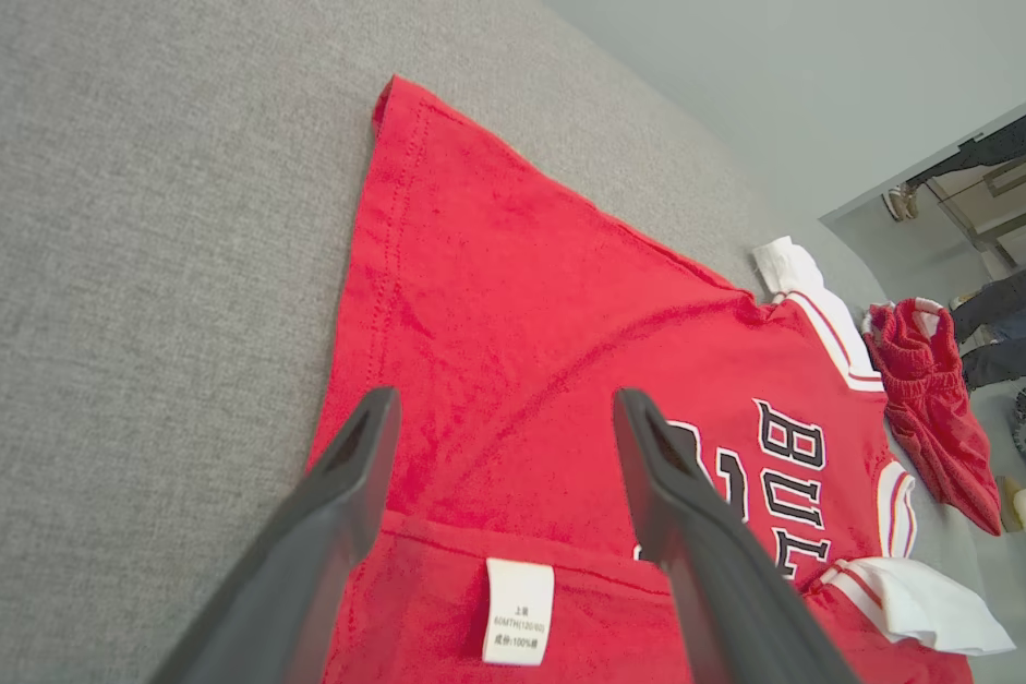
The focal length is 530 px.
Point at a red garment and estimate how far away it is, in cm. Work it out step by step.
Pixel: (941, 438)
Edge pixels: (899, 302), (963, 512)
Span in the image = √((963 - 899)² + (512 - 302)²) = 220 px
Real span ≈ 17.5 cm
Distance from the camera = focal length · real span / span in the image = 530 · 17.5 / 220 = 42.2 cm
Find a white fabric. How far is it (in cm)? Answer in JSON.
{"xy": [921, 607], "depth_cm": 26.8}
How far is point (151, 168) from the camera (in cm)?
15.1
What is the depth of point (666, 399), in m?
0.247
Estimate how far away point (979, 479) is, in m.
0.395
